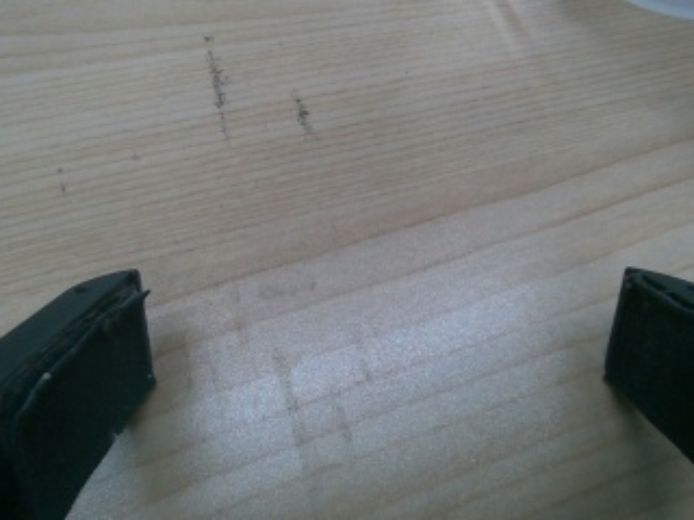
Q: How far apart, point to point, are the wooden tabletop at (324, 196) and point (382, 89)? Reply in plain English.
A: About 4.0 centimeters.
Q: Find the distance between point (354, 183) and the camera. Reply in plain English.
A: Point (354, 183) sits about 12.0 centimeters away.
Q: Estimate how far from the lens the wooden tabletop at (324, 196) is. Reply in plain English.
A: It's 11.8 centimeters away.
Q: How much distance separates the camera from point (332, 66)? Reply in plain English.
A: Roughly 13.8 centimeters.
Q: what depth is point (85, 404) at
Reply in plain English.
A: The depth is 6.7 centimeters.
